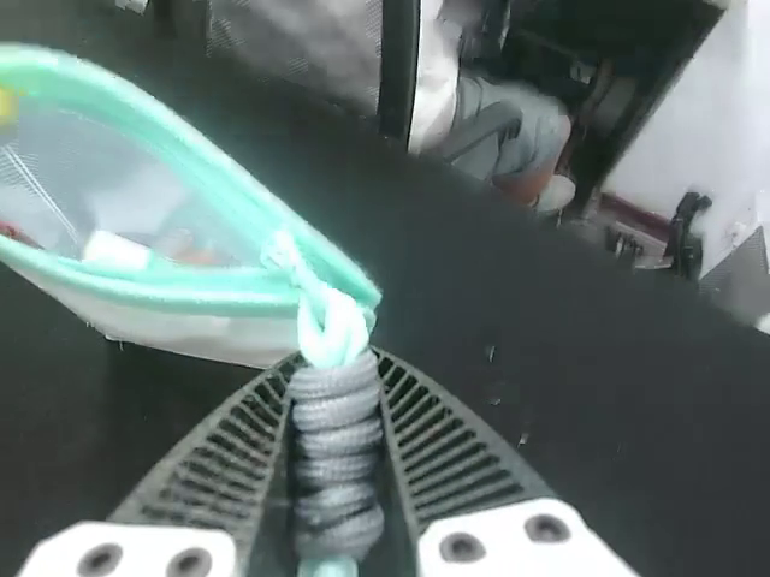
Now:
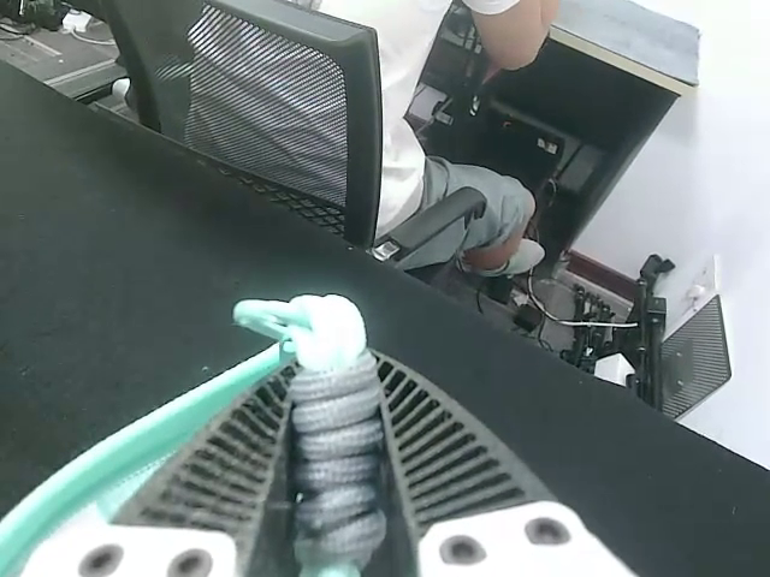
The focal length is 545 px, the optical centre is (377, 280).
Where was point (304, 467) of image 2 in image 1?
moved
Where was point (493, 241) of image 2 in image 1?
[527, 166]
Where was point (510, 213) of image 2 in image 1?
[545, 137]
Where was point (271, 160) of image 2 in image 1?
[299, 66]
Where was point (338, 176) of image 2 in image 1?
[370, 76]
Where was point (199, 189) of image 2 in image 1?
[228, 73]
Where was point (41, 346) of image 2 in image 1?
hidden
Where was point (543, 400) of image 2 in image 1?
[597, 287]
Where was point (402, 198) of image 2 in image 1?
[434, 111]
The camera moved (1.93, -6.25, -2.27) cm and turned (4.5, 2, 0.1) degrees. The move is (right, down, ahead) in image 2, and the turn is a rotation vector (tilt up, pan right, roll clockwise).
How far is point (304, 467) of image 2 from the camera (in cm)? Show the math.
Same point in image 1: it moved, so can't triangulate
Estimated depth ≈ 11.0 cm
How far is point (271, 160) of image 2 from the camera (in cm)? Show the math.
Same point in image 1: (299, 66)
Lens distortion: small
Without the rotation = (299, 66) rotated by (-4.5, -2, -0.1) degrees = (282, 113)
Disparity in y = 113 - 160 = -47 px
Pixels from centre = 113 - 280 = -167 px
Depth = (focal length * move down - pixels from centre * move ahead) / disparity = (545 * (-6.25) - (-167) * (-2.27)) / (-47) = (-3406.25 - 379.09) / (-47) = -3785.34 / (-47) = 80.5 cm
